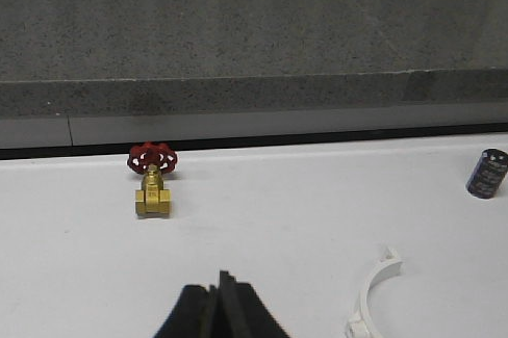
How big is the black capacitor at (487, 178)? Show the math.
Actual size ~ 5.3 cm
Endpoints: (478, 197), (501, 150)
Size in the image = sqrt((501 - 478)**2 + (197 - 150)**2) = 52 px
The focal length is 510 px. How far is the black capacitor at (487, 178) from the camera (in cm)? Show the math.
Depth = focal length * actual size / size in the image = 510 * 5.3 / 52 = 52.0 cm
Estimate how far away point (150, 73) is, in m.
0.526
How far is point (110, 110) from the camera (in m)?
0.537
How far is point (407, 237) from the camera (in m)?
0.502
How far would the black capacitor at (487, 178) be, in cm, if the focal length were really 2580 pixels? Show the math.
Depth = focal length * actual size / size in the image = 2580 * 5.3 / 52 = 263.0 cm
